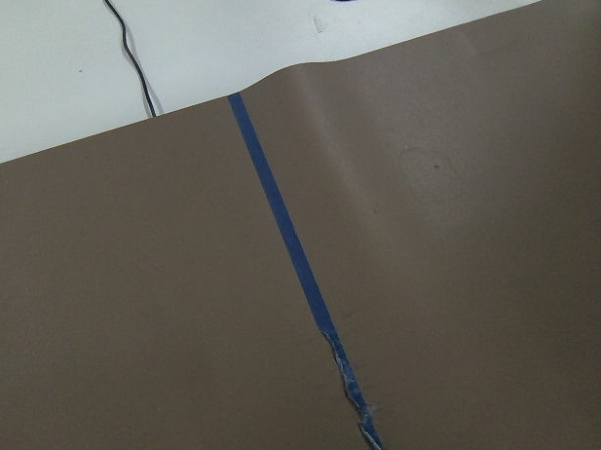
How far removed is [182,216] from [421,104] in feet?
0.668

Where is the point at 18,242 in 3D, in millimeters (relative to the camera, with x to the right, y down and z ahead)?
(-198, 12, 316)

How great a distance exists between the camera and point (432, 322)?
294 mm

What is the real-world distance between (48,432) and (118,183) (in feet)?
0.555

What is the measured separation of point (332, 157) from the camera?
34.1 cm

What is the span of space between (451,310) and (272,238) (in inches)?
5.08

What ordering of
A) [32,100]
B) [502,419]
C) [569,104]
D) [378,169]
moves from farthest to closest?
1. [32,100]
2. [569,104]
3. [378,169]
4. [502,419]

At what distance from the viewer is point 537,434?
0.880 ft

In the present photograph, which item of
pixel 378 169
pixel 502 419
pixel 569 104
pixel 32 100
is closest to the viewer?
pixel 502 419

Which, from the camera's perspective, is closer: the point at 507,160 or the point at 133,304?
the point at 133,304

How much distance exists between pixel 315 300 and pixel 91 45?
0.416 m

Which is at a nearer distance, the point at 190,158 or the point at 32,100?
the point at 190,158

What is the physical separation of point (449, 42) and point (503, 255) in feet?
0.620

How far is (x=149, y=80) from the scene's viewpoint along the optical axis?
497mm

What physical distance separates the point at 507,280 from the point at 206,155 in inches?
9.10

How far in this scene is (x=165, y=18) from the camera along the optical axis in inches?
20.95

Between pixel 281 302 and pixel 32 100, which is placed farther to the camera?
pixel 32 100

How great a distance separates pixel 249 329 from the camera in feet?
0.960

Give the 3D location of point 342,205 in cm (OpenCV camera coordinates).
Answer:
(3.0, -1.4, 32.6)

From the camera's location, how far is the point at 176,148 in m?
0.344

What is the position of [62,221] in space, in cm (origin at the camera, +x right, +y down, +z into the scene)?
(-16.9, -0.2, 32.2)

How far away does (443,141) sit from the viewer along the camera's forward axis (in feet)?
1.137

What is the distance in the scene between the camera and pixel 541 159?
34.1 cm
